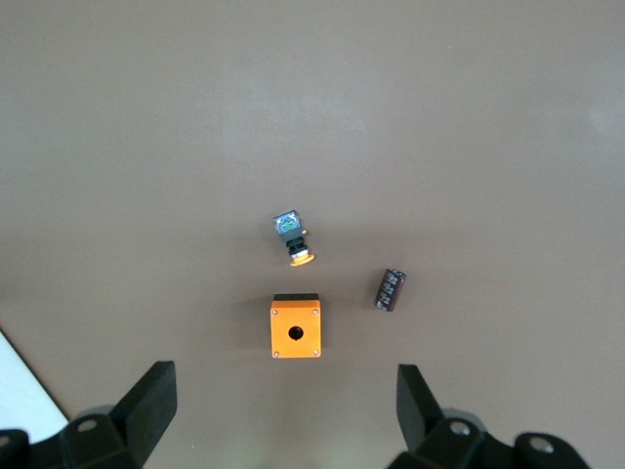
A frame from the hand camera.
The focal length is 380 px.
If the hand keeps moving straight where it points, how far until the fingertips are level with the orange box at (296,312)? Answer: 37.2cm
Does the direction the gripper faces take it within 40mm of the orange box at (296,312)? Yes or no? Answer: no
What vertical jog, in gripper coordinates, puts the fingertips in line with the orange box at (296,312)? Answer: 9.3cm down
